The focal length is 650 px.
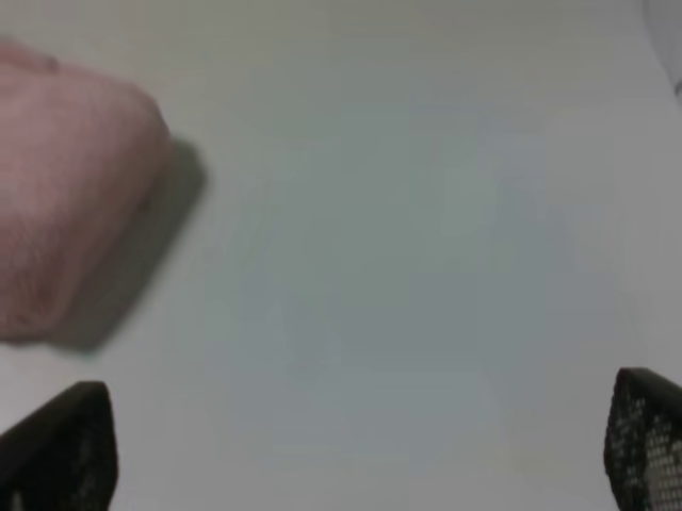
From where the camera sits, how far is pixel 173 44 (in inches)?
20.12

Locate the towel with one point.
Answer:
[64, 192]

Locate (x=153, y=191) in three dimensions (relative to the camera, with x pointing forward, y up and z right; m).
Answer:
(0.436, 0.044, -0.127)

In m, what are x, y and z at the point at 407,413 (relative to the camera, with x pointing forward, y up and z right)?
(0.367, -0.089, 0.036)

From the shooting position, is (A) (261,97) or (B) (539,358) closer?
(B) (539,358)

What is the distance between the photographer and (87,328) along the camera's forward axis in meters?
0.38

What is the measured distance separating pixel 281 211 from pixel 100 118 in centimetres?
12.5

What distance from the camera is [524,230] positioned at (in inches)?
17.53

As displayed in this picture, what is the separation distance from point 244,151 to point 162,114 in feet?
0.22

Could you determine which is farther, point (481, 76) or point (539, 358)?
point (481, 76)

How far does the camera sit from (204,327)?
388 millimetres

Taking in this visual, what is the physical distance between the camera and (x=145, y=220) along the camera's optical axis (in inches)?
16.70

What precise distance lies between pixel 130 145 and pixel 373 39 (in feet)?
0.77

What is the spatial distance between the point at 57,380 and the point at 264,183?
0.18 meters

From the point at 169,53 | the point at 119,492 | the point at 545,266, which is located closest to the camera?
the point at 119,492

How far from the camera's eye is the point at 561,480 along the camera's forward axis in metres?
0.35

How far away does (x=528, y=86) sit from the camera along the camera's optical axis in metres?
0.52

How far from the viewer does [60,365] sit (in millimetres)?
367
